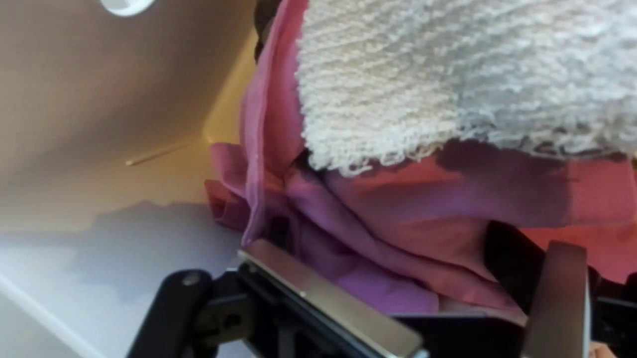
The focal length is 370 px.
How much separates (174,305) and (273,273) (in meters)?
0.027

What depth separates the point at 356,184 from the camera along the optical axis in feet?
0.395

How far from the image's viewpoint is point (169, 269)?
0.596 ft

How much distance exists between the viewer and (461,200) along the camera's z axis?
4.62 inches

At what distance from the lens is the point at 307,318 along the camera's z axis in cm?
8.6

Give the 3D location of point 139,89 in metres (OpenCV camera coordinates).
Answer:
(-0.097, -0.049, 0.196)

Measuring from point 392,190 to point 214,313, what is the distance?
2.61 inches

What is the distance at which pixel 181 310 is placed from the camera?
0.089 metres

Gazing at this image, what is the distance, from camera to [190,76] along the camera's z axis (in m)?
0.229

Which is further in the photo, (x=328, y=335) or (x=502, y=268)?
(x=502, y=268)

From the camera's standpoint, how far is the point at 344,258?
0.470 ft

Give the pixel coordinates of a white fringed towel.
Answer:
(378, 84)

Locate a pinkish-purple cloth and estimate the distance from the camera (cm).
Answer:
[427, 199], 11.9 cm

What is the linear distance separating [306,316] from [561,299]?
64mm

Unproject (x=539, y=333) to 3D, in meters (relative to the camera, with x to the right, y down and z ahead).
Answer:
(0.047, 0.033, 0.078)

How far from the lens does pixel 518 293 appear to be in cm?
13.6

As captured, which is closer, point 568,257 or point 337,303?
point 337,303

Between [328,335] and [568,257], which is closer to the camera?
[328,335]

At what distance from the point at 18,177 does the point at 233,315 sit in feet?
0.417
